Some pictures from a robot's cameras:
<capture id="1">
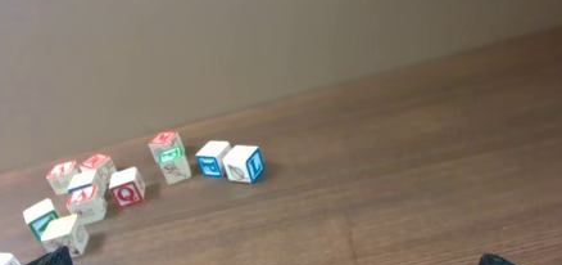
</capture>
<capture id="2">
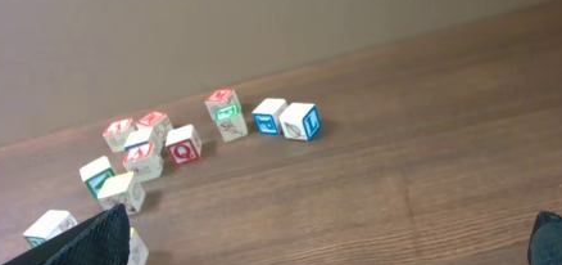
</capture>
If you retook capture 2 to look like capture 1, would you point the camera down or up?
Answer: up
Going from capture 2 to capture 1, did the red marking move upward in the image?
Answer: no
